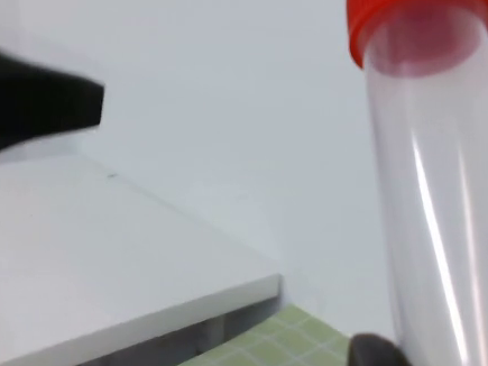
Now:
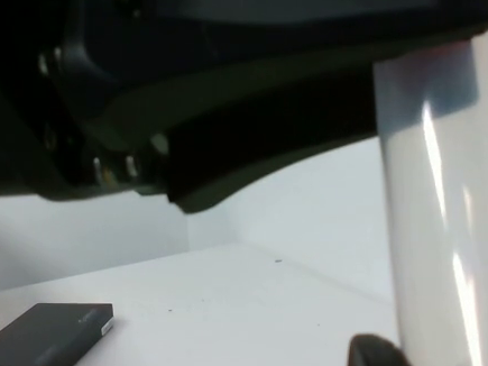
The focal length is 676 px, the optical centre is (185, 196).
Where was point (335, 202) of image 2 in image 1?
[165, 127]
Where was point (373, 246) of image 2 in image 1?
[194, 172]
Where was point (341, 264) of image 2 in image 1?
[166, 185]
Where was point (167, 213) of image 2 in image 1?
hidden
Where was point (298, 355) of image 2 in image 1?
[117, 272]
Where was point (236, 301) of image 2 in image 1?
[64, 217]
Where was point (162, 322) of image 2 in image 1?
out of view
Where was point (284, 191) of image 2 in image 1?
[119, 110]
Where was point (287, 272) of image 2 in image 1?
[117, 189]
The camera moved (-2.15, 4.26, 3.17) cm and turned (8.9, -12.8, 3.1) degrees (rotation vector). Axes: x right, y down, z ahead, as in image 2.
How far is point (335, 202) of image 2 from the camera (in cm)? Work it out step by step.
Same point in image 1: (165, 127)
Lens distortion: small
With the camera's turn undone = (165, 127) rotated by (-8.9, 12.8, -3.1) degrees = (317, 229)
Parallax in y = 229 - 202 = 27 px
Pixels from centre = 229 - 196 = 33 px
Depth = (focal length · move down - pixels from centre · move ahead) / parallax = (676 · 4.26 - 33 · 3.17) / 27 = (2879.76 - 104.61) / 27 = 2775.15 / 27 = 102.8 cm
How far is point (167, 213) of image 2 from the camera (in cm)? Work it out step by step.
Same point in image 1: hidden, so can't triangulate
Depth by eye ≈ 146.8 cm
